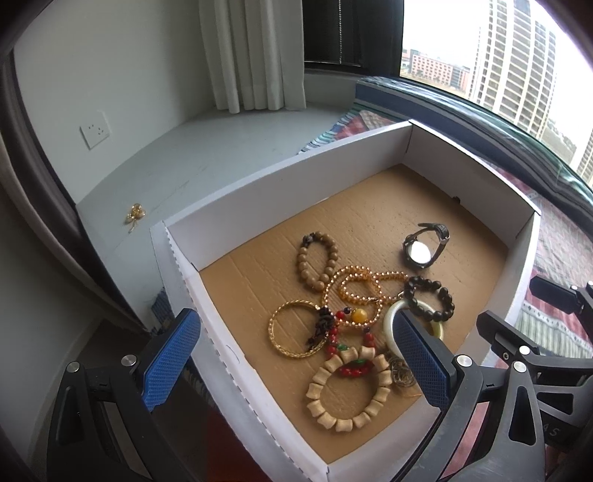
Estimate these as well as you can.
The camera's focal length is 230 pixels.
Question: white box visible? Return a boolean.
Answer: true

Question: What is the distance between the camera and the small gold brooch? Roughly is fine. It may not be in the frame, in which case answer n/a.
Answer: 39 cm

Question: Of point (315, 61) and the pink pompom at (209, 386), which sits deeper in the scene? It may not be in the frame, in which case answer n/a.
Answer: n/a

